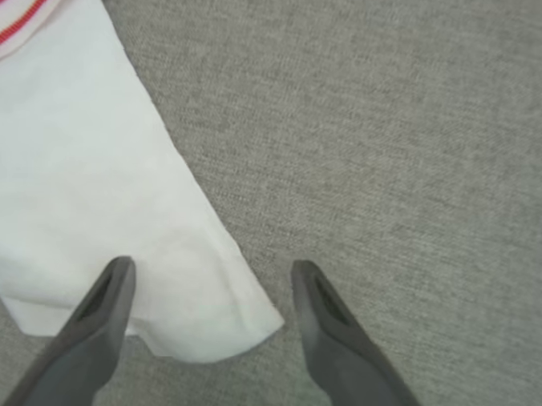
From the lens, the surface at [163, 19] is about 13 centimeters away.
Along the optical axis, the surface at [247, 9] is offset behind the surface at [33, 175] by 3 centimeters.
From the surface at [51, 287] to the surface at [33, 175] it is 3 centimeters.
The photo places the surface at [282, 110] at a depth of 13 centimeters.
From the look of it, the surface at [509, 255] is 12 centimeters from the camera.
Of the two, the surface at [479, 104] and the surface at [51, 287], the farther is the surface at [479, 104].
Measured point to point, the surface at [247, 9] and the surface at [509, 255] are 11 centimeters apart.
